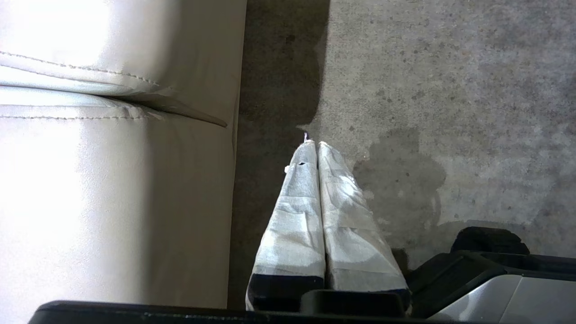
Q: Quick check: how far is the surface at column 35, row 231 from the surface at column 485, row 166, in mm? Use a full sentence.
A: The segment joining the surface at column 35, row 231 and the surface at column 485, row 166 has a length of 659 millimetres.
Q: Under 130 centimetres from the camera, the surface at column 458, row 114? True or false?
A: True.
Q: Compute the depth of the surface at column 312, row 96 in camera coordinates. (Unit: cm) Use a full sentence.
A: Measured from the camera, the surface at column 312, row 96 is 56.8 centimetres away.
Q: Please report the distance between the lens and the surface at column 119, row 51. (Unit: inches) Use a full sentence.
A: Along the camera's viewing axis, the surface at column 119, row 51 is 6.1 inches out.
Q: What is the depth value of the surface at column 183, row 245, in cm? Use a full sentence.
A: Measured from the camera, the surface at column 183, row 245 is 21.9 centimetres away.
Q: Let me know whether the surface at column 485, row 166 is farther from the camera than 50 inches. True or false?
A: False.
